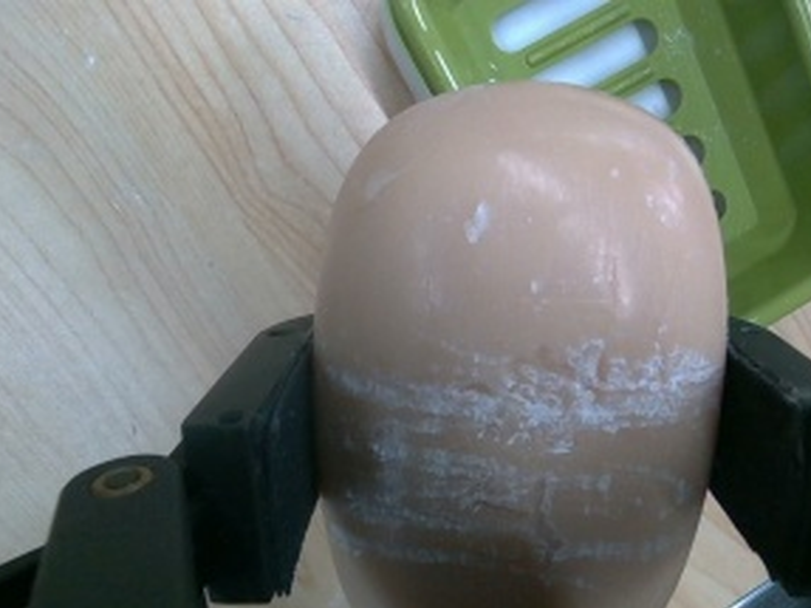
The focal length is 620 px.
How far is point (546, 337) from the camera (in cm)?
7.3
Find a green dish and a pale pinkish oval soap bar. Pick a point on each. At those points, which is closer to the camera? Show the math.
Green dish: at (736, 63), depth: about 17.4 cm
Pale pinkish oval soap bar: at (521, 320), depth: about 7.3 cm
Compare the depths: 7.3 < 17.4
Answer: pale pinkish oval soap bar
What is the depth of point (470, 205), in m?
0.07
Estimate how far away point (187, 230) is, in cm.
16.8
